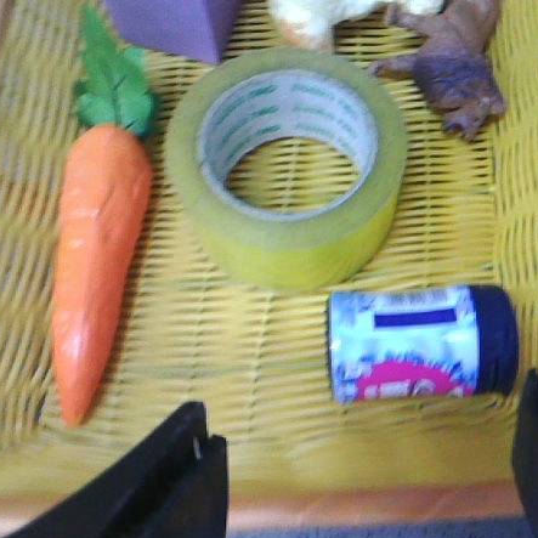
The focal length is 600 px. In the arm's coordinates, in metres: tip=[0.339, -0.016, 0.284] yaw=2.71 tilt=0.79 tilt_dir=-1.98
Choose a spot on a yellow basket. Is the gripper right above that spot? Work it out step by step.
Yellow basket: at (519, 209)
Going straight down, the gripper lands at: (377, 491)
Gap right in the picture ≈ 0.075 m
Gap up in the picture ≈ 0.136 m
Picture right, in the arm's axes = (cos(yaw), sin(yaw)) = (cos(2.71), sin(2.71)) = (-0.908, 0.418)
Picture up, in the arm's axes = (-sin(yaw), cos(yaw)) = (-0.418, -0.908)
Move = gap right × picture right + gap up × picture up = 0.075 × (-0.908, 0.418) + 0.136 × (-0.418, -0.908) = (-0.125, -0.092) m
Target = tip + move = (0.339, -0.016) + (-0.125, -0.092) = (0.214, -0.108) m
Length of the move = √((-0.125)² + (-0.092)²) = 0.155 m
Lined up (within 0.02 m)? 0.155 ≥ 0.02, so no
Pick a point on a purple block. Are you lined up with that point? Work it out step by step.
Purple block: at (192, 29)
Going straight down, the gripper lands at: (377, 491)
Gap right in the picture ≈ -0.093 m
Gap up in the picture ≈ 0.239 m
Picture right, in the arm's axes = (cos(yaw), sin(yaw)) = (cos(2.71), sin(2.71)) = (-0.908, 0.418)
Picture up, in the arm's axes = (-sin(yaw), cos(yaw)) = (-0.418, -0.908)
Move = gap right × picture right + gap up × picture up = -0.093 × (-0.908, 0.418) + 0.239 × (-0.418, -0.908) = (-0.015, -0.256) m
Target = tip + move = (0.339, -0.016) + (-0.015, -0.256) = (0.324, -0.272) m
Length of the move = √((-0.015)² + (-0.256)²) = 0.256 m
Lined up (within 0.02 m)? 0.256 ≥ 0.02, so no
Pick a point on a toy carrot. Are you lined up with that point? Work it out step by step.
Toy carrot: at (108, 173)
Going straight down, the gripper lands at: (377, 491)
Gap right in the picture ≈ -0.125 m
Gap up in the picture ≈ 0.149 m
Picture right, in the arm's axes = (cos(yaw), sin(yaw)) = (cos(2.71), sin(2.71)) = (-0.908, 0.418)
Picture up, in the arm's axes = (-sin(yaw), cos(yaw)) = (-0.418, -0.908)
Move = gap right × picture right + gap up × picture up = -0.125 × (-0.908, 0.418) + 0.149 × (-0.418, -0.908) = (0.051, -0.188) m
Target = tip + move = (0.339, -0.016) + (0.051, -0.188) = (0.390, -0.204) m
Length of the move = √(0.051² + (-0.188)²) = 0.195 m
Lined up (within 0.02 m)? 0.195 ≥ 0.02, so no
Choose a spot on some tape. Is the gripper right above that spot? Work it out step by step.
Tape: at (270, 94)
Going straight down, the gripper lands at: (377, 491)
Gap right in the picture ≈ -0.048 m
Gap up in the picture ≈ 0.193 m
Picture right, in the arm's axes = (cos(yaw), sin(yaw)) = (cos(2.71), sin(2.71)) = (-0.908, 0.418)
Picture up, in the arm's axes = (-sin(yaw), cos(yaw)) = (-0.418, -0.908)
Move = gap right × picture right + gap up × picture up = -0.048 × (-0.908, 0.418) + 0.193 × (-0.418, -0.908) = (-0.037, -0.195) m
Target = tip + move = (0.339, -0.016) + (-0.037, -0.195) = (0.302, -0.211) m
Length of the move = √((-0.037)² + (-0.195)²) = 0.198 m
Lined up (within 0.02 m)? 0.198 ≥ 0.02, so no
